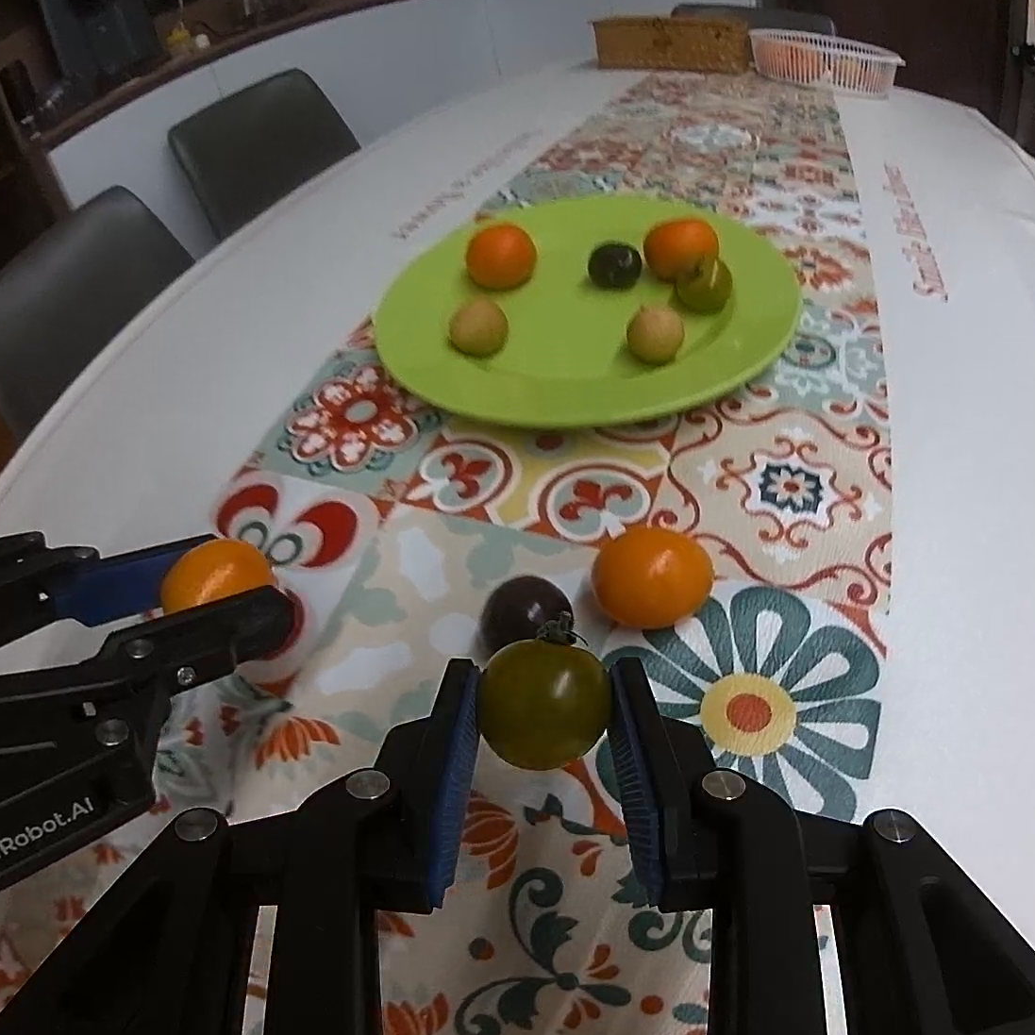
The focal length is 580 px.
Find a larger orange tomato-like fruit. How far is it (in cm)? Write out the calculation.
Location: (653, 576)
Endpoints: (591, 571), (711, 586)
Size in pixels = sqrt((711 - 591)^2 + (586 - 571)^2) = 121 px
Actual size ≈ 3.7 cm
Distance = focal length * actual size / size in pixels = 580 * 3.7 / 121 = 17.7 cm
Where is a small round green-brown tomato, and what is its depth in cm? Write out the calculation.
Location: (542, 695)
Endpoints: (510, 645), (575, 759)
Size in pixels = sqrt((575 - 510)^2 + (759 - 645)^2) = 131 px
Actual size ≈ 2.6 cm
Distance = focal length * actual size / size in pixels = 580 * 2.6 / 131 = 11.5 cm
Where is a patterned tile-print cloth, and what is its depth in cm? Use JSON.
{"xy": [391, 512], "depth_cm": 22.8}
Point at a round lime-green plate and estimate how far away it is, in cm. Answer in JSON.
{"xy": [563, 372], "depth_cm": 25.7}
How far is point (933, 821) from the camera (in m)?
0.127
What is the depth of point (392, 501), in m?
0.232
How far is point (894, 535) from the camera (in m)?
0.188
